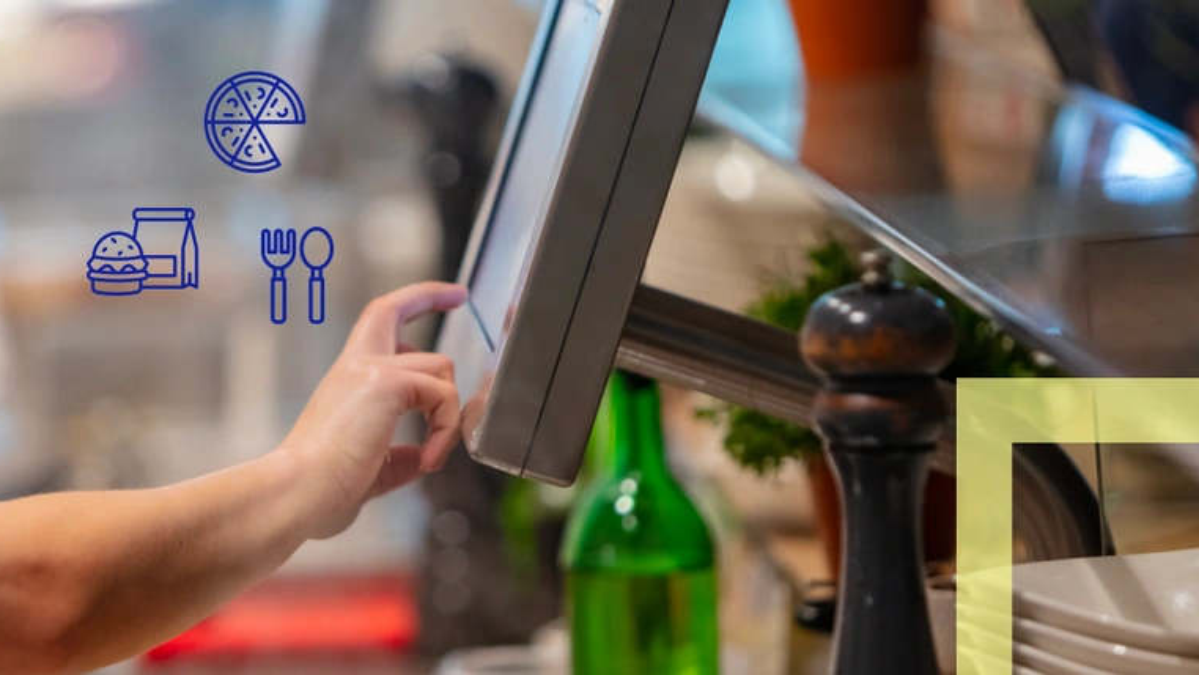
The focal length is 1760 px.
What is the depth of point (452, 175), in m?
1.495
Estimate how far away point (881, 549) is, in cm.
82.1
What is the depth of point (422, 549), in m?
1.533
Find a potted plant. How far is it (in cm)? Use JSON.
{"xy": [804, 444], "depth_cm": 112.1}
